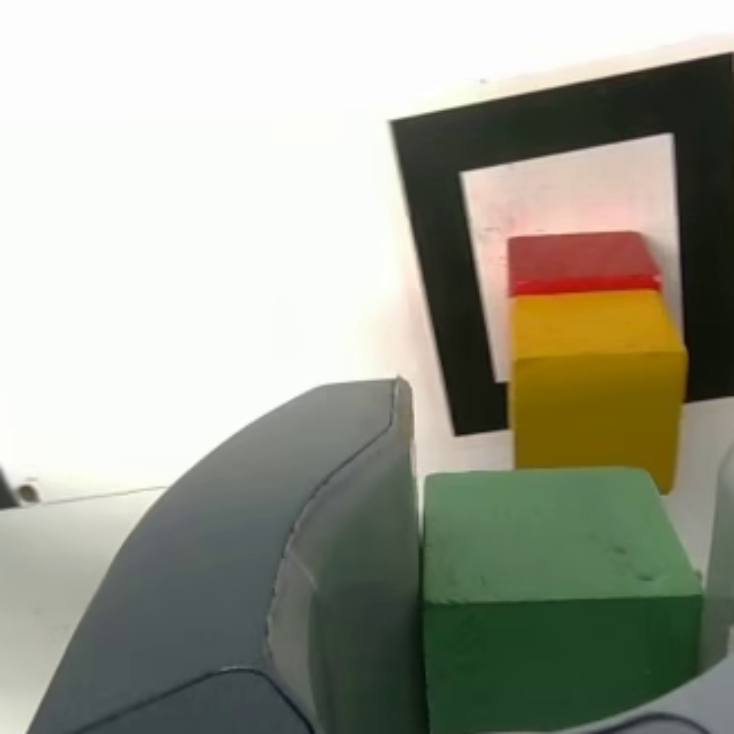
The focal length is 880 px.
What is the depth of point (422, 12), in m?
0.240
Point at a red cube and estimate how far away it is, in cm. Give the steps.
Location: (579, 262)
Endpoints: (506, 266), (657, 259)
Apparent span = √((657 − 506)² + (266 − 259)²) = 151 px
True span ≈ 4.2 cm
Distance = focal length × true span ÷ apparent span = 880 × 4.2 ÷ 151 = 24.5 cm
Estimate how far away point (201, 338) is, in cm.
29.5
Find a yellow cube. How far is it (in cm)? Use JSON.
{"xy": [600, 377], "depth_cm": 20.6}
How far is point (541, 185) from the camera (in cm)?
26.1
